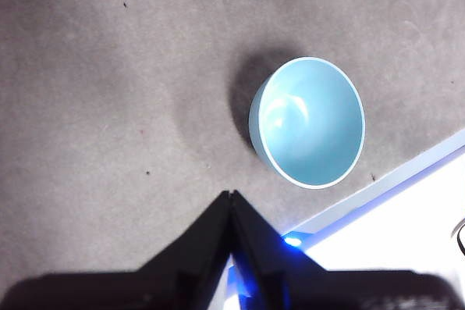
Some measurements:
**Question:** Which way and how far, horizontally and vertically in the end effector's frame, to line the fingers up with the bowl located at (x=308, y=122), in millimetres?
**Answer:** Right 83 mm, down 52 mm.

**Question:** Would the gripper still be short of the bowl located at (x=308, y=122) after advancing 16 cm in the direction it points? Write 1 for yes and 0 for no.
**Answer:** 1

